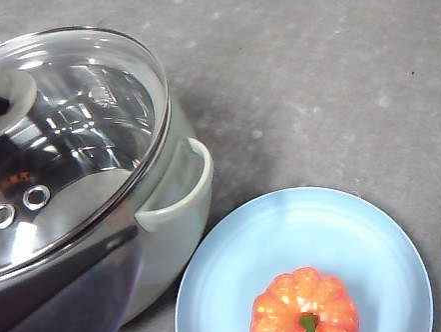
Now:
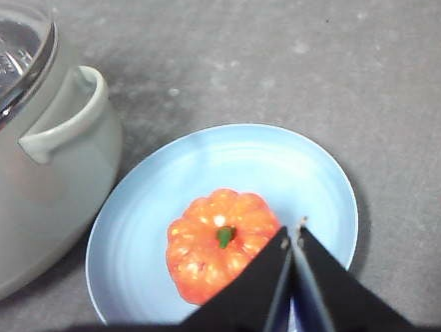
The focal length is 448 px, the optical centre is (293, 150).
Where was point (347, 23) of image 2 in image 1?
[433, 78]
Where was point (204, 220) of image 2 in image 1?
[287, 302]
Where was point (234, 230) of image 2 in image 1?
[316, 319]
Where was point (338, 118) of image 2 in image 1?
[417, 188]
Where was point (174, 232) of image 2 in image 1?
[259, 310]
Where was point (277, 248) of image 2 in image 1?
on the gripper
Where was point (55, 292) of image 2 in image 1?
[144, 331]
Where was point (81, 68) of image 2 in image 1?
[188, 138]
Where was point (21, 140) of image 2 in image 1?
[136, 214]
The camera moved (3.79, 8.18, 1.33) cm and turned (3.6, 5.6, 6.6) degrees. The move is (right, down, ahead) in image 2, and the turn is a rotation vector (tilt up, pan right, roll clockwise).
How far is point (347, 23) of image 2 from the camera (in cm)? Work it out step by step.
Same point in image 1: (433, 78)
Lens distortion: small
Without the rotation = (433, 78) rotated by (-3.6, -5.6, -6.6) degrees = (378, 95)
Disparity in y = 95 - 23 = 72 px
Pixels from centre = 95 - 150 = -55 px
Depth = (focal length * move down - pixels from centre * move ahead) / disparity = (448 * 8.18 - (-55) * 1.33) / 72 = (3664.64 - (-73.15)) / 72 = 3737.79 / 72 = 51.9 cm
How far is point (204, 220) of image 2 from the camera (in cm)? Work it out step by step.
Same point in image 1: (287, 302)
Lens distortion: small
Without the rotation = (287, 302) rotated by (-3.6, -5.6, -6.6) degrees = (262, 337)
Disparity in y = 337 - 220 = 117 px
Pixels from centre = 337 - 150 = 187 px
Depth = (focal length * move down - pixels from centre * move ahead) / disparity = (448 * 8.18 - 187 * 1.33) / 117 = (3664.64 - 248.71) / 117 = 3415.93 / 117 = 29.2 cm
